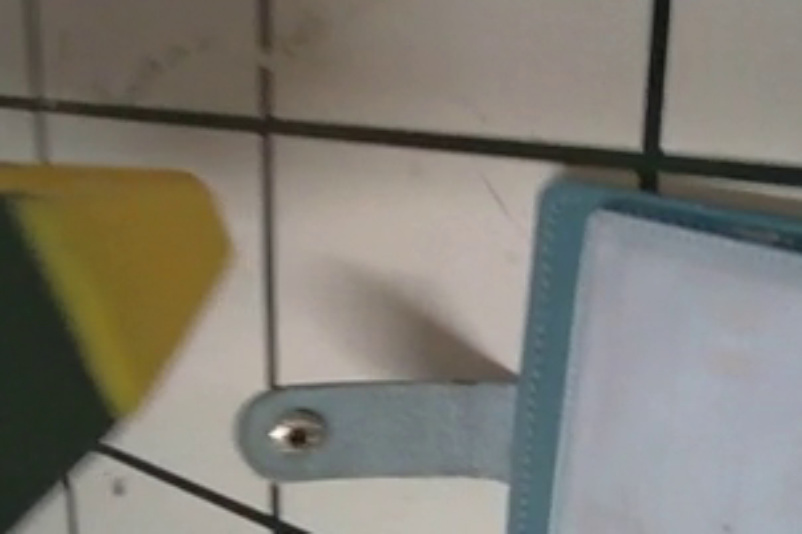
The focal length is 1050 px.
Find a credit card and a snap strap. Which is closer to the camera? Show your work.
Credit card: at (710, 455), depth: about 17.4 cm
Snap strap: at (378, 429), depth: about 20.9 cm
Comparison: 17.4 < 20.9
Closer to the camera: credit card
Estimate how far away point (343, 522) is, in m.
0.25
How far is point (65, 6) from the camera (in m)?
0.28
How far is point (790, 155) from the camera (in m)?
0.16
